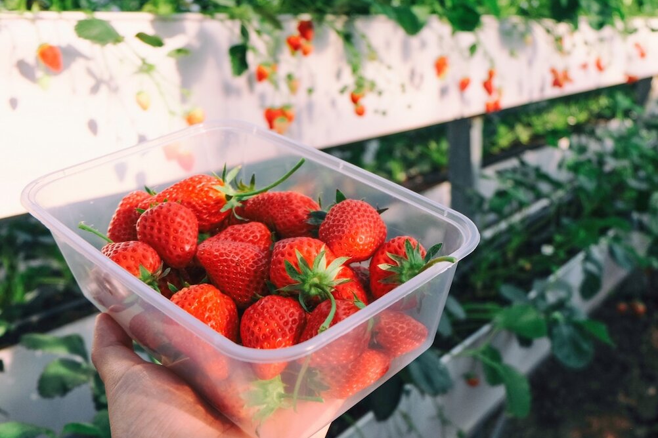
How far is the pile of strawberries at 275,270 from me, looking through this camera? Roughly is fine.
The camera is 33 centimetres from the pile of strawberries at 275,270.
